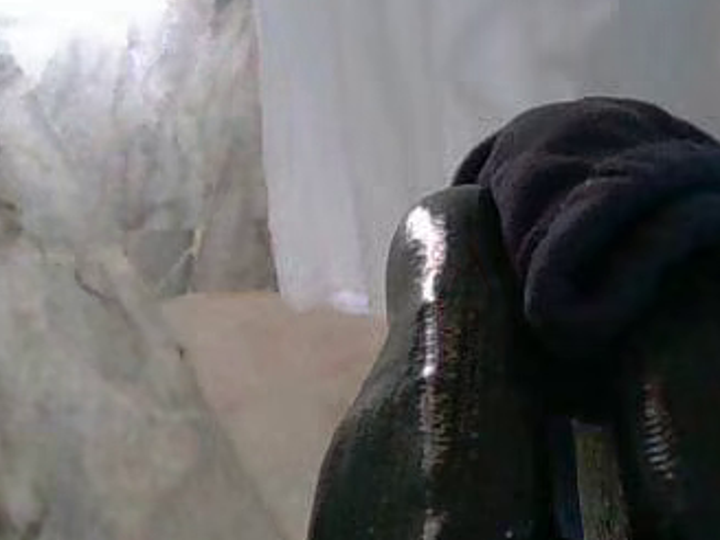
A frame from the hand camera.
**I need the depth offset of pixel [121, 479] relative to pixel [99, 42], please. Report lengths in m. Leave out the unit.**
-0.359

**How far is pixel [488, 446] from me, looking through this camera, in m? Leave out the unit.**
0.062

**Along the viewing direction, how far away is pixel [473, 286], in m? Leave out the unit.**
0.074

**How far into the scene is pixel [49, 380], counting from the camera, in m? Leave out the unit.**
0.960

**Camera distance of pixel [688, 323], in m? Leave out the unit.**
0.067

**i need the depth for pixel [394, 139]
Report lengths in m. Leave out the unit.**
0.515

